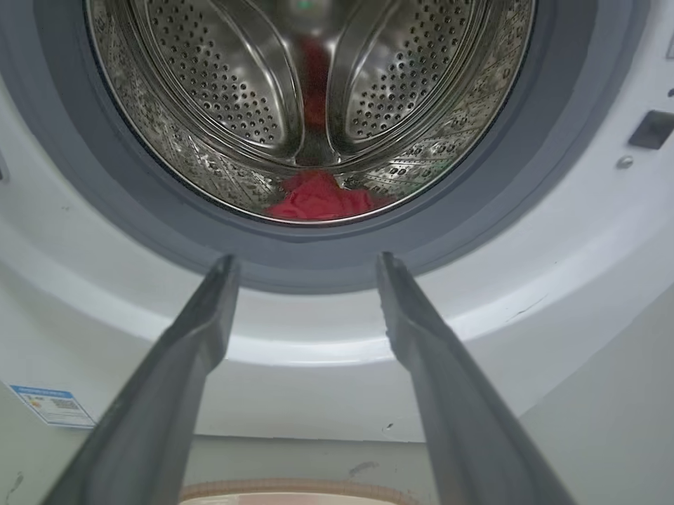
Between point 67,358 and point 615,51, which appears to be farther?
point 67,358

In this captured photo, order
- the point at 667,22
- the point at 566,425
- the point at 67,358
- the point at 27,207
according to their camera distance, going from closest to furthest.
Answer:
the point at 667,22 → the point at 27,207 → the point at 67,358 → the point at 566,425

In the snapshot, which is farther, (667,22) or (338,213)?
(338,213)

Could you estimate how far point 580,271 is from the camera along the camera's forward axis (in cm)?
26.8

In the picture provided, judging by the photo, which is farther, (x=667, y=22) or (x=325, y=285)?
(x=325, y=285)

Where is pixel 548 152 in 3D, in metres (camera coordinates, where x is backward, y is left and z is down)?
(-0.213, -0.128, -0.061)

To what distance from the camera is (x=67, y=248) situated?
0.810 ft

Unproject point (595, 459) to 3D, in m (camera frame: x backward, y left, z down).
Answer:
(-0.537, -0.393, 0.316)

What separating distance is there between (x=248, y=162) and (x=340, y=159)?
0.163 meters

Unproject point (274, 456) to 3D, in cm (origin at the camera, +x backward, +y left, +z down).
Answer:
(-46.7, 8.6, 27.6)

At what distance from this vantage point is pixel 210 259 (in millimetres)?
259

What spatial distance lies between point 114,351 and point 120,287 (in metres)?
0.074

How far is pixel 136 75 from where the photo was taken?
464 millimetres

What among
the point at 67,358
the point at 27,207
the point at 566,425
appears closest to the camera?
the point at 27,207

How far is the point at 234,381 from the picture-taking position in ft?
1.138

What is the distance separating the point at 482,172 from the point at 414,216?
6.3 cm

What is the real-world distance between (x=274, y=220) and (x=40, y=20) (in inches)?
8.68

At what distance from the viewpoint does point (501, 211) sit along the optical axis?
242mm

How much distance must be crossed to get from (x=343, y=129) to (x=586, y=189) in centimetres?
41.2

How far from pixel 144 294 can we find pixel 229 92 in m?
0.387

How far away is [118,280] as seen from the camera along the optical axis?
0.886 feet

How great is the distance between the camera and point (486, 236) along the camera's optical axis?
0.258 metres

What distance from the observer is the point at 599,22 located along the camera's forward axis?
166mm
